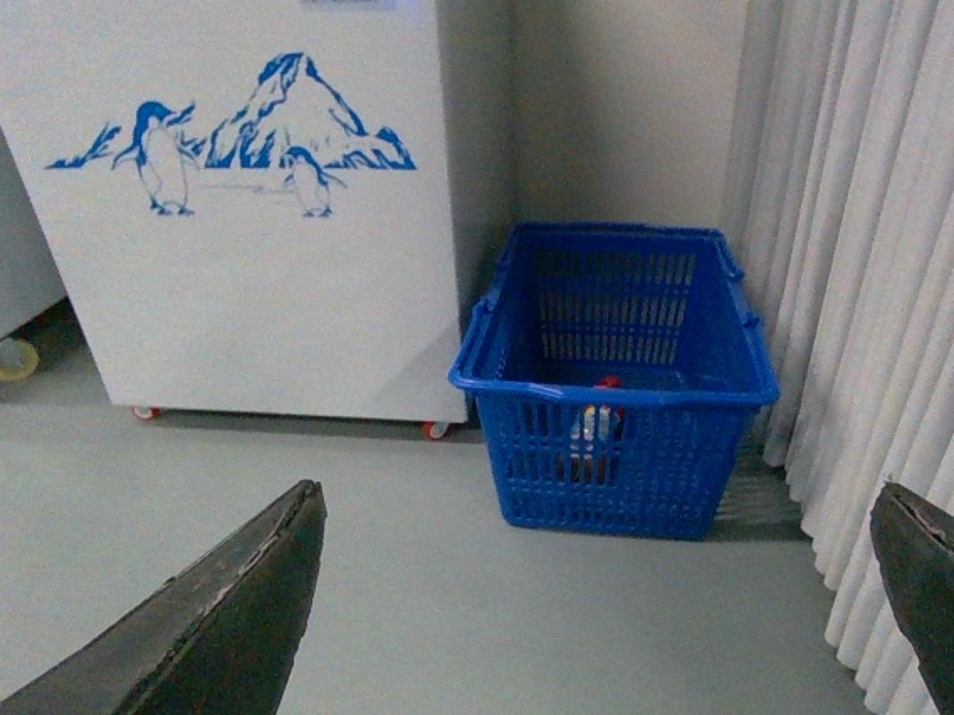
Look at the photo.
Pushed sideways the short way to the frame's border, which border does the penguin graphic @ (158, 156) hit, left or right?
Answer:
Left
Would the penguin graphic sit on the left once the photo is rotated through 180 degrees?
Answer:
No
